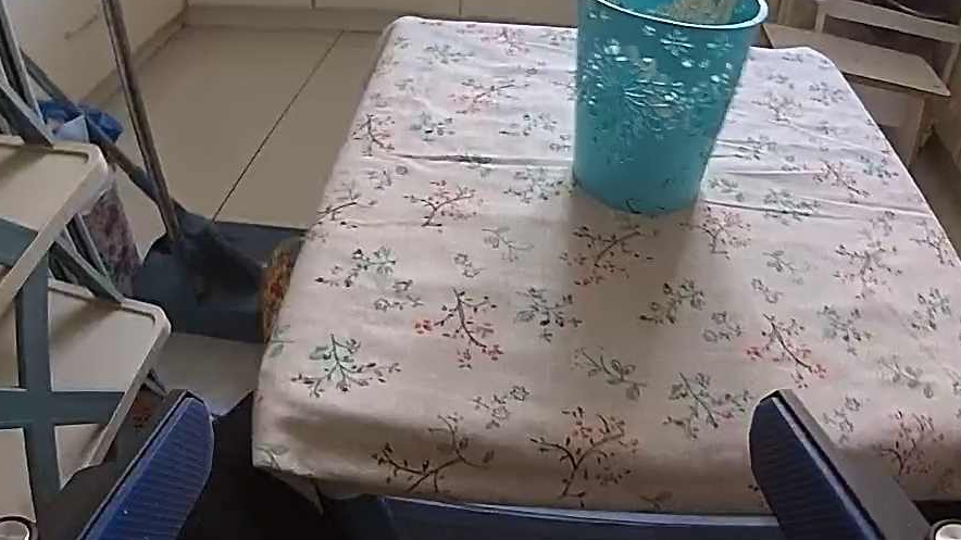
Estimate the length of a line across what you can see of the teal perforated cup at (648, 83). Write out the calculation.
Physical size ≈ 10.9 cm
Endpoints: (577, 55), (725, 113)
Size in pixels = √((725 − 577)² + (113 − 55)²) = 159 px
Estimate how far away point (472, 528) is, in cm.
70.9
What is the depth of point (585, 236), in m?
0.47
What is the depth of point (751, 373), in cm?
37.5
